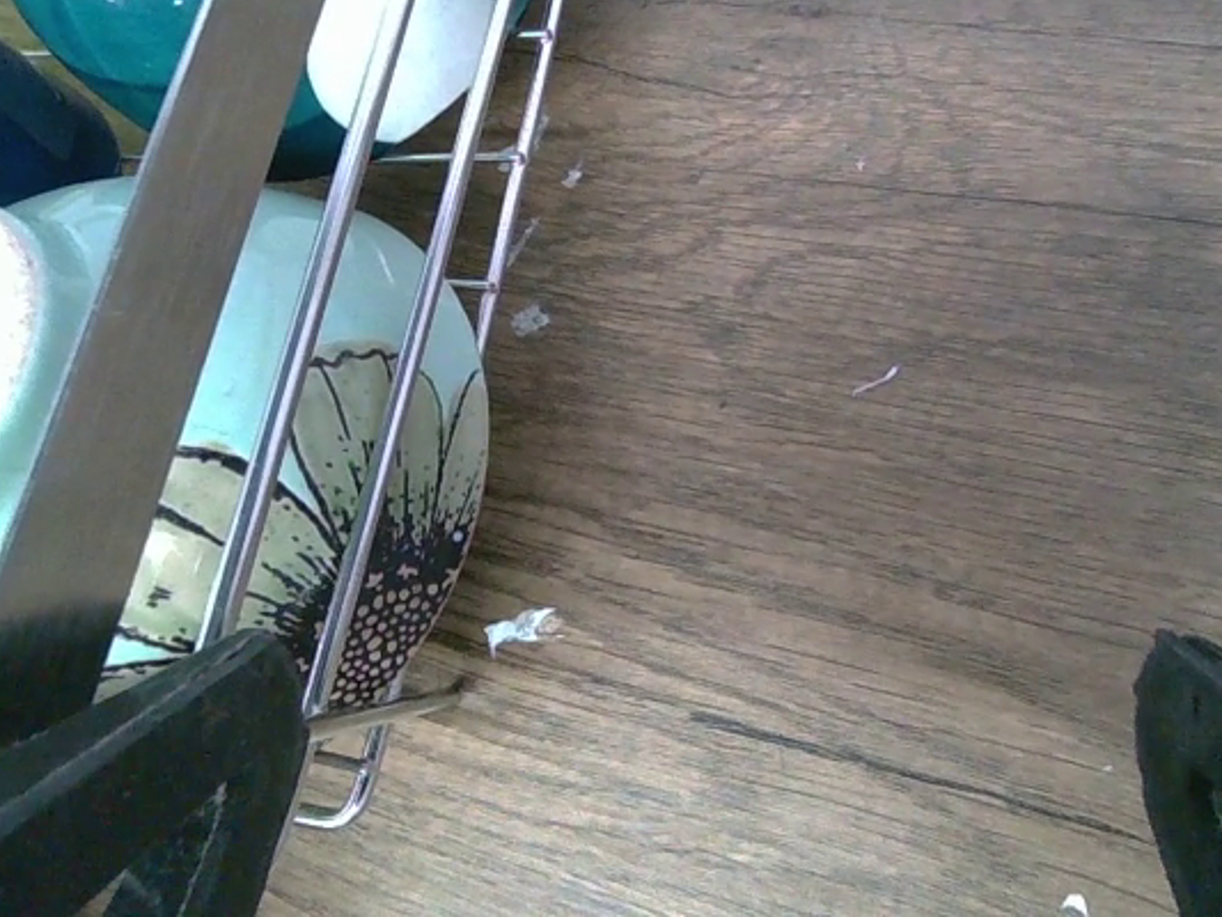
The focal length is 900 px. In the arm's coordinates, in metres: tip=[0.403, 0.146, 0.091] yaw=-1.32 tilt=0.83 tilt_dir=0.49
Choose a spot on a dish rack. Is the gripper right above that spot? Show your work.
Dish rack: at (79, 533)
Where the gripper would land: (818, 695)
Gap right in the picture ≈ -0.052 m
Gap up in the picture ≈ 0.012 m
Picture right, in the arm's axes = (cos(yaw), sin(yaw)) = (cos(-1.32), sin(-1.32)) = (0.248, -0.969)
Picture up, in the arm's axes = (-sin(yaw), cos(yaw)) = (0.969, 0.248)
Move = gap right × picture right + gap up × picture up = -0.052 × (0.248, -0.969) + 0.012 × (0.969, 0.248) = (-0.001, 0.053) m
New position = tip + move = (0.403, 0.146) + (-0.001, 0.053) = (0.402, 0.199) m
Length of the move = √((-0.001)² + 0.053²) = 0.053 m
Lined up (within 0.02 m)? 0.053 ≥ 0.02, so no
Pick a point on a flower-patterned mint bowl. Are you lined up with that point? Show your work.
Flower-patterned mint bowl: at (44, 251)
Where the gripper would land: (818, 695)
Gap right in the picture ≈ -0.096 m
Gap up in the picture ≈ 0.059 m
Picture right, in the arm's axes = (cos(yaw), sin(yaw)) = (cos(-1.32), sin(-1.32)) = (0.248, -0.969)
Picture up, in the arm's axes = (-sin(yaw), cos(yaw)) = (0.969, 0.248)
Move = gap right × picture right + gap up × picture up = -0.096 × (0.248, -0.969) + 0.059 × (0.969, 0.248) = (0.033, 0.108) m
New position = tip + move = (0.403, 0.146) + (0.033, 0.108) = (0.436, 0.254) m
Length of the move = √(0.033² + 0.108²) = 0.113 m
Lined up (within 0.02 m)? 0.113 ≥ 0.02, so no
